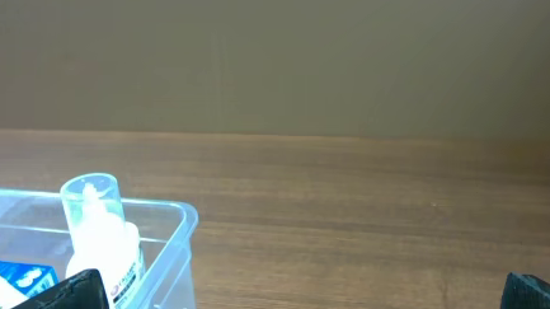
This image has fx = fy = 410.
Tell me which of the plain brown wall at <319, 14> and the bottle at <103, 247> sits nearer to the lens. bottle
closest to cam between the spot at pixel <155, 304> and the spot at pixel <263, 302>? spot at pixel <155, 304>
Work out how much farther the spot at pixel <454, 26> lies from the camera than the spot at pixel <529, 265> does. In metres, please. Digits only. 0.173
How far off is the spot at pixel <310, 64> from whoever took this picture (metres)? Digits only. 0.592
